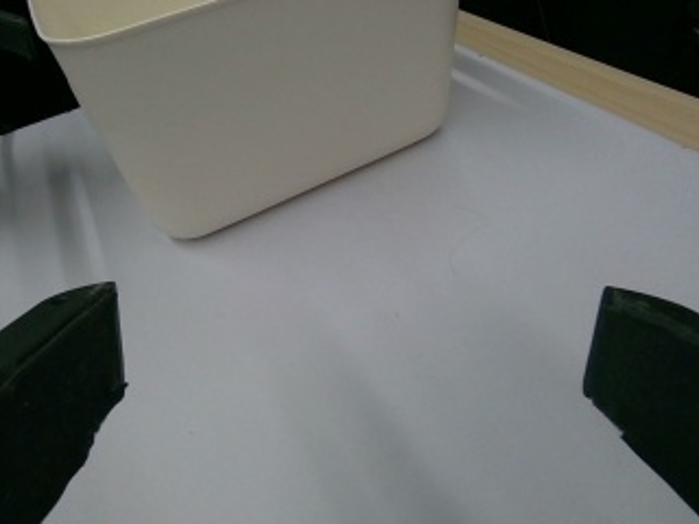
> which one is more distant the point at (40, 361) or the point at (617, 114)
the point at (617, 114)
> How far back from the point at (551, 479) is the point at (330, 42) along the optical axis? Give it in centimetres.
6.6cm
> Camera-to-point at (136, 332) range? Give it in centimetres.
27.4cm
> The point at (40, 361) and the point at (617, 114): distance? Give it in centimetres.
46.6cm
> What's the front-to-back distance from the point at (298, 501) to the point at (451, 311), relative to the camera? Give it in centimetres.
6.3cm
